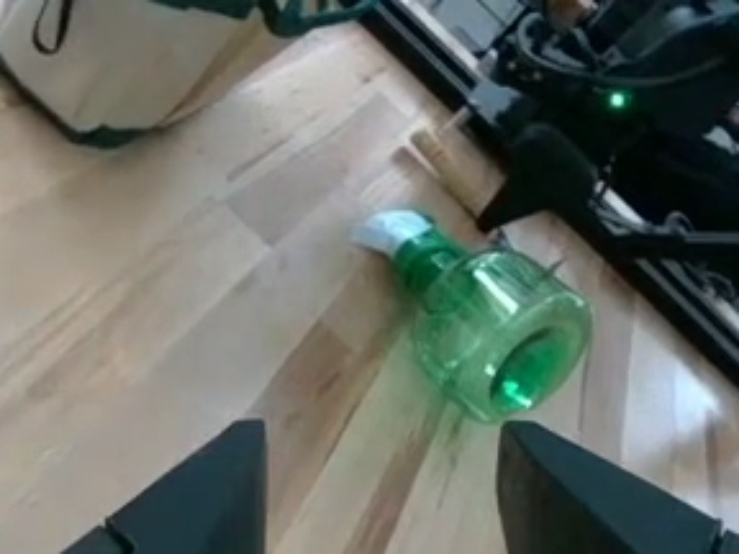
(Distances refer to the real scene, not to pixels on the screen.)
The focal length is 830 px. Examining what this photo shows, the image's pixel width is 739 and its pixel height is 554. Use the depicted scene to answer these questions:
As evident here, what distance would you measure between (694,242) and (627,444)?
260 millimetres

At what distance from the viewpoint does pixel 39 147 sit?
38.9 cm

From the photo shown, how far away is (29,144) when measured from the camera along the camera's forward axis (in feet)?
1.266

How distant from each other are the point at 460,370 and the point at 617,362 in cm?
28.1

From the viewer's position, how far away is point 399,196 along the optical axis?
611mm

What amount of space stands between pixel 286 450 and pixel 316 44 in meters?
0.418

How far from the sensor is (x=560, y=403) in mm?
568

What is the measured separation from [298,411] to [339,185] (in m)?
0.211

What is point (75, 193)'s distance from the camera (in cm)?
38.5

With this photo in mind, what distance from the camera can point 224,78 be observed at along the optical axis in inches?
17.11

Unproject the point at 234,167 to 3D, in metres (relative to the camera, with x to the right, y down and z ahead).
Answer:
(-0.080, -0.064, 0.490)

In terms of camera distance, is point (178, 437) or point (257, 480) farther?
point (178, 437)

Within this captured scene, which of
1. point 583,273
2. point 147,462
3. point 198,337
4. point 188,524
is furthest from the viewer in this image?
point 583,273

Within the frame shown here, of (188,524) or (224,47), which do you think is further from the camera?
(224,47)

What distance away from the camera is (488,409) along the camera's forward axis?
44.6 cm

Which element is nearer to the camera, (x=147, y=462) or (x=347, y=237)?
(x=147, y=462)

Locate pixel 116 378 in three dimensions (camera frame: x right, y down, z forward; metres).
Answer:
(-0.103, 0.041, 0.331)

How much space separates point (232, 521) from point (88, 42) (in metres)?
0.359

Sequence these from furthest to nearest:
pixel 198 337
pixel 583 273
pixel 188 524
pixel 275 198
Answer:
1. pixel 583 273
2. pixel 275 198
3. pixel 198 337
4. pixel 188 524

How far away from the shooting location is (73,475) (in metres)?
0.288

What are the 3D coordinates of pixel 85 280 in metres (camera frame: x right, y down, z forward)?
(-0.124, 0.002, 0.354)

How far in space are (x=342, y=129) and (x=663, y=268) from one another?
376 millimetres

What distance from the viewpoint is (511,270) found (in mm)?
452
